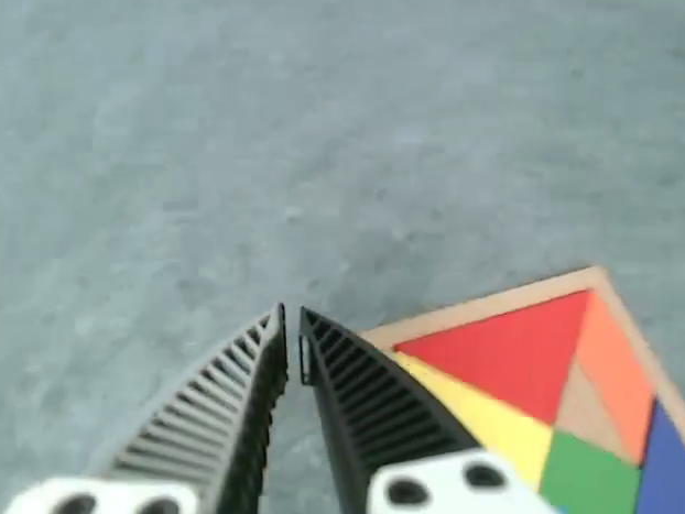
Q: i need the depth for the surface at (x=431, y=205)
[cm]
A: 25.5
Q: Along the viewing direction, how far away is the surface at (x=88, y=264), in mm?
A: 222
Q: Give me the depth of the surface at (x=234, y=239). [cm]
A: 23.4
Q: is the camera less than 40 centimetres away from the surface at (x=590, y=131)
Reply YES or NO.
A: YES
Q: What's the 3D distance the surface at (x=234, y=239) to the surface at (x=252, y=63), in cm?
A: 12.1
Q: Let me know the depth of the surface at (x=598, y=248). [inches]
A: 9.9
